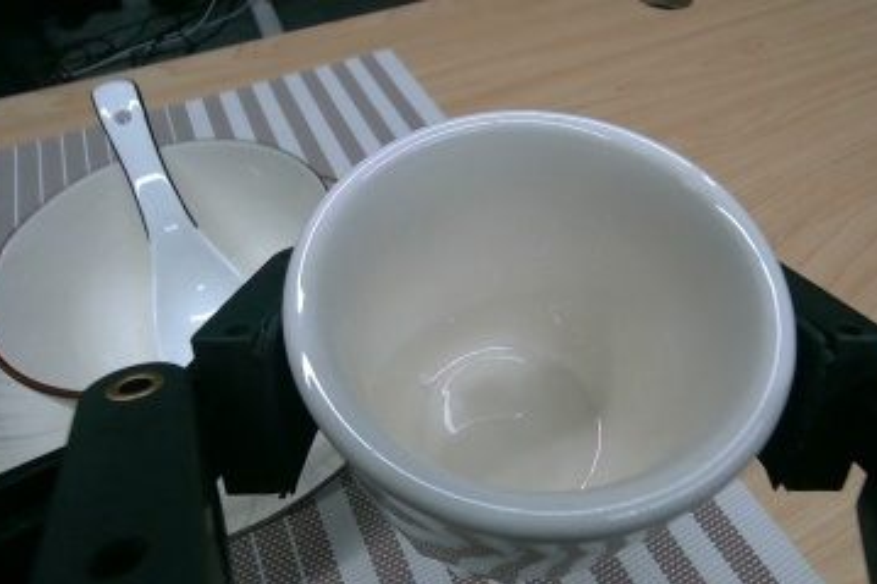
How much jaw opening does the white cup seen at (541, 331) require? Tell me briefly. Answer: Best guess: 0.073 m.
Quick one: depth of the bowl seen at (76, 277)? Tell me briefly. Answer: Roughly 0.197 m from the viewpoint.
